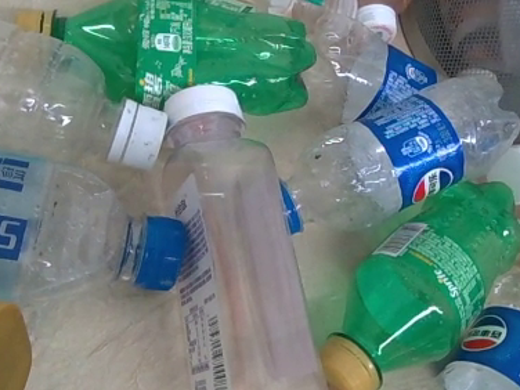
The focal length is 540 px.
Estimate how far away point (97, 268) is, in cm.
21.3
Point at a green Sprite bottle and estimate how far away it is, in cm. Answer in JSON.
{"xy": [444, 273], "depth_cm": 26.6}
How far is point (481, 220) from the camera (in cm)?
29.9
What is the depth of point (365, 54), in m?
0.339
